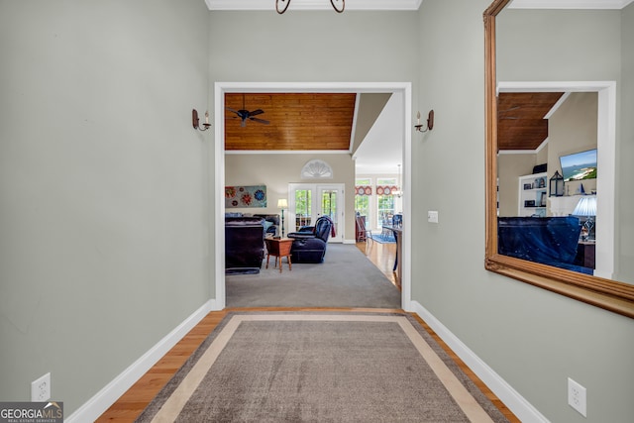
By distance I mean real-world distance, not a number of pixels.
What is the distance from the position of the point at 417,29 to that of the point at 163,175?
2.85 m

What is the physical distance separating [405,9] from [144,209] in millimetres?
3124

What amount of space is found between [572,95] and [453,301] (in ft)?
5.05

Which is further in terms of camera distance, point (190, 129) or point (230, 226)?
point (230, 226)

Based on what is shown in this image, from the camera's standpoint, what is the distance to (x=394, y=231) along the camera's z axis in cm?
392

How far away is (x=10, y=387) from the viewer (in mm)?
1042

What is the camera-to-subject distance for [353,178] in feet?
29.3

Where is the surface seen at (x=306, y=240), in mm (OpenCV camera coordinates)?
(-209, 576, 5461)

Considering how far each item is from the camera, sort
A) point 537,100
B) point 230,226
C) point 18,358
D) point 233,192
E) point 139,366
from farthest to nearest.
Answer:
point 233,192 > point 230,226 > point 139,366 > point 537,100 > point 18,358

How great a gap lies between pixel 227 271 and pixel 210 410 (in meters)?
3.28

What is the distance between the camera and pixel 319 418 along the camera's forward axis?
4.64ft

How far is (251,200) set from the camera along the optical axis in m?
8.91

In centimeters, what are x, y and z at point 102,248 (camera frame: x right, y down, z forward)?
(-115, 20, 146)

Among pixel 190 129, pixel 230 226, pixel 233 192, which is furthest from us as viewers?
pixel 233 192

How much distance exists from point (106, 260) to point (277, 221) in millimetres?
7046

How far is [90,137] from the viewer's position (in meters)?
1.38

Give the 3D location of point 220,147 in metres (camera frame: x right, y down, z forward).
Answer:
(-1.02, -0.68, 2.86)

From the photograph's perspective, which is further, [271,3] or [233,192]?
[233,192]

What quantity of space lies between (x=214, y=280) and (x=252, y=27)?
8.79 feet

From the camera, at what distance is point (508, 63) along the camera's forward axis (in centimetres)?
153

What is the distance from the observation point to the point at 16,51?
1.06 m

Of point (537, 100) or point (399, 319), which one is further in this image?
point (399, 319)

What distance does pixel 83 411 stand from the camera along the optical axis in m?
1.35
